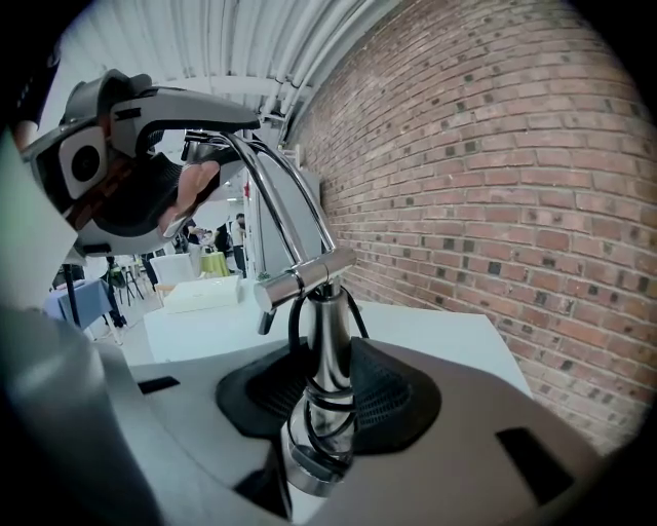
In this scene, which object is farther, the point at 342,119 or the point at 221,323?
the point at 342,119

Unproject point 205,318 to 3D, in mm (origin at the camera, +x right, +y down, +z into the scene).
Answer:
(-451, 211, 459)

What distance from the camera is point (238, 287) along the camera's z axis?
70.2cm

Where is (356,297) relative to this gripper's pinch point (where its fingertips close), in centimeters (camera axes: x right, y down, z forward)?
(21.3, 21.8, 102.5)

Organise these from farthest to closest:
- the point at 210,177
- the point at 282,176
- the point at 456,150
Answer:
the point at 282,176
the point at 456,150
the point at 210,177

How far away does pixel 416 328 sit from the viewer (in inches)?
15.82

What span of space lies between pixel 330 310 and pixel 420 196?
0.710 meters

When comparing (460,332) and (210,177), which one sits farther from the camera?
(460,332)

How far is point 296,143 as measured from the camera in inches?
74.87

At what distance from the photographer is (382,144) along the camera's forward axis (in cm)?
70.3

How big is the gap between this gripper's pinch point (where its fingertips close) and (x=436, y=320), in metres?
0.494

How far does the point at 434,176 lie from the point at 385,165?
0.963ft

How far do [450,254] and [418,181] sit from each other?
0.340 meters

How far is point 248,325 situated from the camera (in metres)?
0.445

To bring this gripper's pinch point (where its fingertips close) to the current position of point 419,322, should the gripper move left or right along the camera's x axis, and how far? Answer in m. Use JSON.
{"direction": "right", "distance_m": 0.291}

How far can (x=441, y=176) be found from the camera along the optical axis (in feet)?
1.590

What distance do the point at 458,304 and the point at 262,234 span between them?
1.263m

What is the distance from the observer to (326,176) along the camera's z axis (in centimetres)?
127.2

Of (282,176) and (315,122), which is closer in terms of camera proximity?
(282,176)

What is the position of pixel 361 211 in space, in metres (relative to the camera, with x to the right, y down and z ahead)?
(0.208, -0.320, 0.951)

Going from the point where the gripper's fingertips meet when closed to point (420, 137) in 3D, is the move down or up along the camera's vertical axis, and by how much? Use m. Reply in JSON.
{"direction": "up", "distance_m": 0.597}

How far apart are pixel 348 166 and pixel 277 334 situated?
3.579ft

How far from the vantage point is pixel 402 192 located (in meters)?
0.665

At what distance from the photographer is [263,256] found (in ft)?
3.800

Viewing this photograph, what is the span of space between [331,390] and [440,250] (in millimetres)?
657

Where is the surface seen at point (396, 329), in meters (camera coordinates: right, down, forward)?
(0.197, 0.199, 0.410)

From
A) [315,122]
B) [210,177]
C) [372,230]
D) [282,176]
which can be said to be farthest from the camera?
[315,122]
